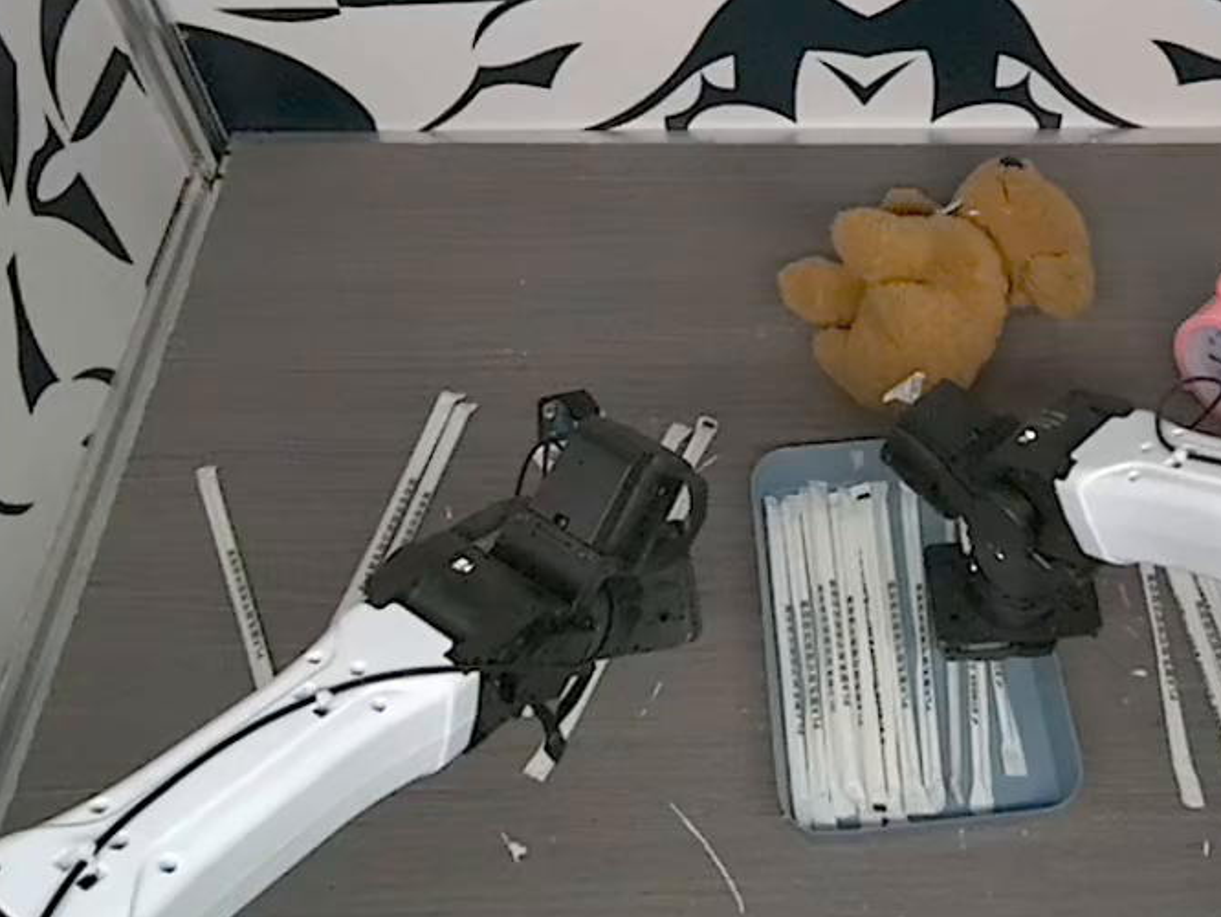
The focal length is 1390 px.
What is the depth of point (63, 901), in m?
0.434
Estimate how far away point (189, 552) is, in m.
0.971
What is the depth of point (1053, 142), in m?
1.277
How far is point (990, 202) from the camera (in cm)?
106.2
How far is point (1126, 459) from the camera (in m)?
0.652
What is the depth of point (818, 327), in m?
1.065
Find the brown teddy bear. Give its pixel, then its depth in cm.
(912, 301), 97.3 cm
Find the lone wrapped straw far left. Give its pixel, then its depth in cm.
(213, 496), 99.9 cm
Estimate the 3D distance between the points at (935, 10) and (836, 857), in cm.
67.2
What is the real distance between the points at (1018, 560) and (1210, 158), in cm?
64.2
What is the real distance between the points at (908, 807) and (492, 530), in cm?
35.7
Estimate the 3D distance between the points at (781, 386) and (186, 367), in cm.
46.8
